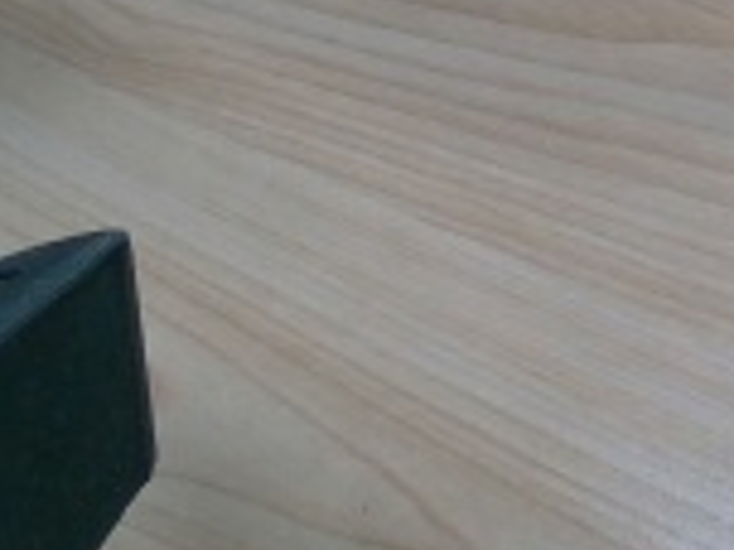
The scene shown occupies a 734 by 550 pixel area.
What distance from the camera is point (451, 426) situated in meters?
0.103

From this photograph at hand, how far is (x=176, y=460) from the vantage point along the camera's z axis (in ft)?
0.330

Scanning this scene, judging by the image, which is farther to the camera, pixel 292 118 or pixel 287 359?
pixel 292 118

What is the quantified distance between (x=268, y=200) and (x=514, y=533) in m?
0.049

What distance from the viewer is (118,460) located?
0.071 m

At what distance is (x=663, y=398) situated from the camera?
0.104 m

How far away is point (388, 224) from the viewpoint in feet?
0.399

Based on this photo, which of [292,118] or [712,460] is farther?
[292,118]

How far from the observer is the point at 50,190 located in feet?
0.410

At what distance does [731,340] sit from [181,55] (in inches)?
3.16

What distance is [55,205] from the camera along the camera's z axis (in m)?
0.123

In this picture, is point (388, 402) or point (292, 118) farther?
point (292, 118)

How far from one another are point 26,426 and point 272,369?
48 mm

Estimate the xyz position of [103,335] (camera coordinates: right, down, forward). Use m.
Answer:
(-0.015, 0.003, 0.068)

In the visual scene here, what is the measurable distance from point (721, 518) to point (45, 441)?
6.1 centimetres

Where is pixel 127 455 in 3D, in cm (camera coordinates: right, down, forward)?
(-1.5, 1.1, 7.1)

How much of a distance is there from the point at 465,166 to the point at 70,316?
0.072 metres

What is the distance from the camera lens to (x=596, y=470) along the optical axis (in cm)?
9.9

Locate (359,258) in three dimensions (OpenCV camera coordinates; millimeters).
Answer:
(0, -2, 118)

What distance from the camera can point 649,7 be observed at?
0.506 feet
